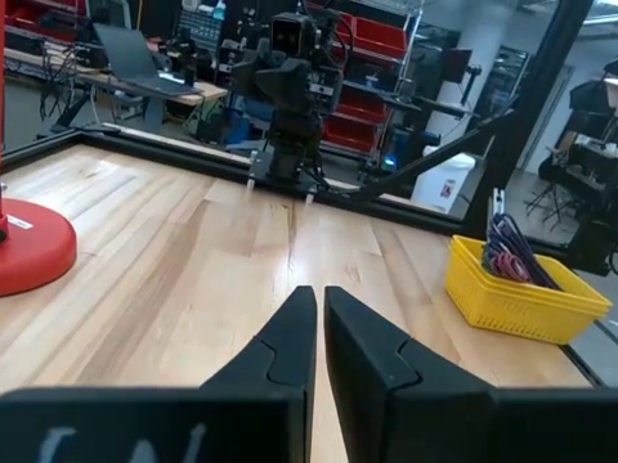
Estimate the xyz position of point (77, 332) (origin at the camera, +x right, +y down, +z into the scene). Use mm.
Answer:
(-182, 80, 316)

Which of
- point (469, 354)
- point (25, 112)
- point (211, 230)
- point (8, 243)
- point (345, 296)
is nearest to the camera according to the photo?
point (345, 296)

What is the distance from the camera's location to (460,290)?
52.4cm

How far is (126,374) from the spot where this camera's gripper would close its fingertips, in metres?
0.244

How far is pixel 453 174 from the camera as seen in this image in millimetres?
3731

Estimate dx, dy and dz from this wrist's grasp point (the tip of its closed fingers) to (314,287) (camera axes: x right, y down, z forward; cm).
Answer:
(0.3, 4.5, 37.4)

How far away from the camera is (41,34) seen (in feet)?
7.158

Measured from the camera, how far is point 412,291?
0.543 meters

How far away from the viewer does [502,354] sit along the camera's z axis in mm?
464

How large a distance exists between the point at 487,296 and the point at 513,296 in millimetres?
27

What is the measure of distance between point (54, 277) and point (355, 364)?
37.2cm

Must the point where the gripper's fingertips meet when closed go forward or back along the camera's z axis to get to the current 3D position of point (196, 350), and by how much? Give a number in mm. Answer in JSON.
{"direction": "forward", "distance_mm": 226}

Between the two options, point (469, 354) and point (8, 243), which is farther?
point (469, 354)

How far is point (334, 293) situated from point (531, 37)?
17.374 ft

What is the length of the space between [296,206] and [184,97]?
139.8 centimetres

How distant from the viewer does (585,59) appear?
3705 millimetres

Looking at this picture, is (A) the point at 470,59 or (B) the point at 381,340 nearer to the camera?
(B) the point at 381,340

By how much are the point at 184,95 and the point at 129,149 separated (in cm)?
129.9

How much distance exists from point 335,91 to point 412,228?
0.328 m

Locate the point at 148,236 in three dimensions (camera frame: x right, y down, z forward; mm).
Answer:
(-191, 5, 484)

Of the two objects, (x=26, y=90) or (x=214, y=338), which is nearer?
(x=214, y=338)

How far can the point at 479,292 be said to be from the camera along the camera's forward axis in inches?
18.75

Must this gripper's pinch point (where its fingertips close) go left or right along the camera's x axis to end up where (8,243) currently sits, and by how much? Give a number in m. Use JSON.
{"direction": "left", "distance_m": 0.267}

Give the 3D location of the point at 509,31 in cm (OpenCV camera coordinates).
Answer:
(206.7, -207.4, 443.4)

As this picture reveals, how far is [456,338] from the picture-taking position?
0.467 metres

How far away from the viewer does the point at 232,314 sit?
0.394 metres

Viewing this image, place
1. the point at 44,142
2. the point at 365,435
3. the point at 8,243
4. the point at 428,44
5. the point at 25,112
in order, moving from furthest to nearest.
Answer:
the point at 428,44
the point at 25,112
the point at 44,142
the point at 8,243
the point at 365,435
